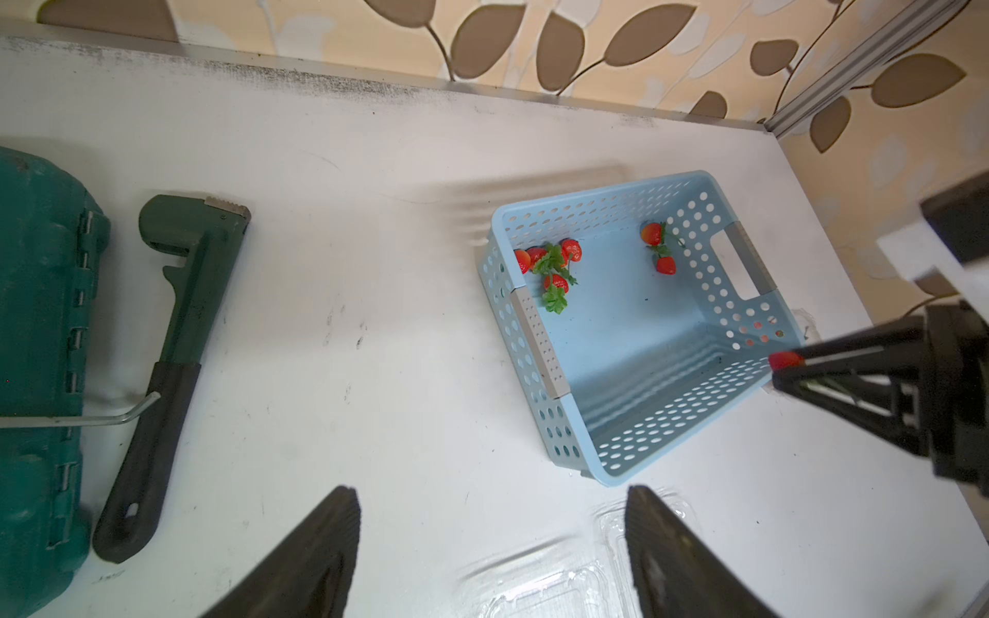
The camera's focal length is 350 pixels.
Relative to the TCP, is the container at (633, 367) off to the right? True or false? True
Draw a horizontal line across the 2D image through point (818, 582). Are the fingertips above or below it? Above
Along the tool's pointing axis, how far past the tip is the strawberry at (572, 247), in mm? 292 mm
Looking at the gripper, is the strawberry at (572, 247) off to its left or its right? Right
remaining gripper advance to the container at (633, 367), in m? 0.238 m
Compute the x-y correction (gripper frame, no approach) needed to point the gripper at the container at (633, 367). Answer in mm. 150 mm right, 132 mm down
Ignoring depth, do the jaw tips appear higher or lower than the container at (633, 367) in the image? Lower
